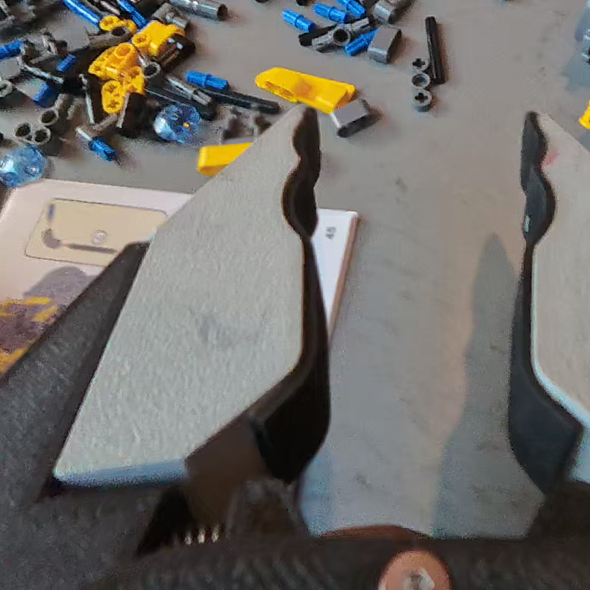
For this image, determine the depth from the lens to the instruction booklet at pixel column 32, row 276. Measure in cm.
22.5

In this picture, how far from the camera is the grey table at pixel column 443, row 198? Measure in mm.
194

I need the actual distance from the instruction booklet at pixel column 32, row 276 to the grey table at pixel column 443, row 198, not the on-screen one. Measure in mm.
139

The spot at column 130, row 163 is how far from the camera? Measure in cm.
23.2

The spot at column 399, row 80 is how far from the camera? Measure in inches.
8.4

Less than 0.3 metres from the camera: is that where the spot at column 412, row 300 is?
Yep.

